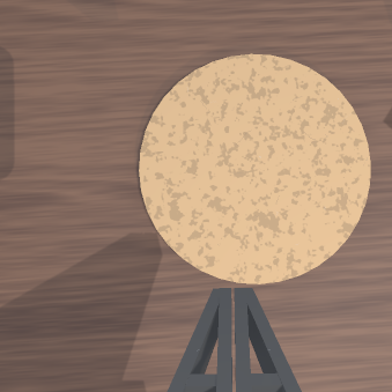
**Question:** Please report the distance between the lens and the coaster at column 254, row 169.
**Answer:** It's 20.2cm away.

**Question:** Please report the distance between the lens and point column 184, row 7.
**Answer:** It's 21.4cm away.

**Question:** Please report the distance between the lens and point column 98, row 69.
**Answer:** It's 21.4cm away.

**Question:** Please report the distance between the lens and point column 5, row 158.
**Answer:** It's 21.3cm away.

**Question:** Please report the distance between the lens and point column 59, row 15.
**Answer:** It's 21.7cm away.

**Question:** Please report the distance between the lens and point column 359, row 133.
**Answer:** It's 20.1cm away.

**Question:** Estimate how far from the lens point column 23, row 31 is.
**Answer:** I'd estimate 21.7cm.

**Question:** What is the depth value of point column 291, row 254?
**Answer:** It's 19.8cm away.

